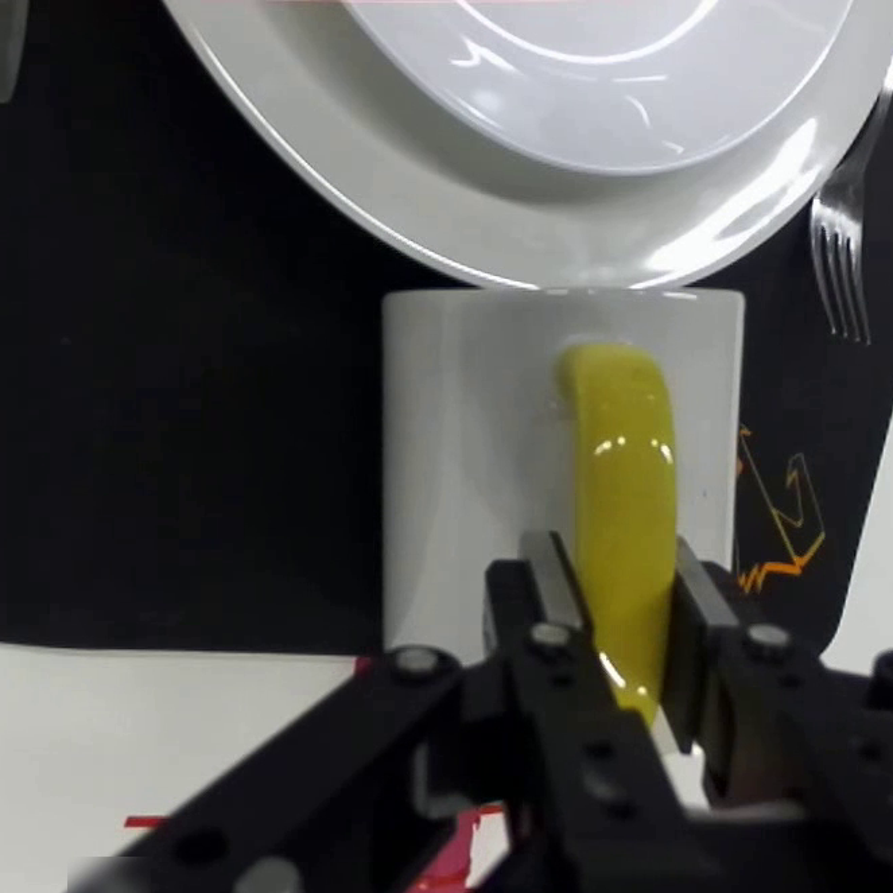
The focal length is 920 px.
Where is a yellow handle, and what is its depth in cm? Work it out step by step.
Position in the image: (628, 472)
Endpoints: (575, 537), (676, 530)
Span in pixels = sqrt((676 - 575)^2 + (537 - 530)^2) = 101 px
Physical span ≈ 1.6 cm
Depth = focal length * physical span / span in pixels = 920 * 1.6 / 101 = 14.6 cm
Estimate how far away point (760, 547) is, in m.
0.321
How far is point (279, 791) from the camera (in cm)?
9.7
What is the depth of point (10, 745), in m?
0.218
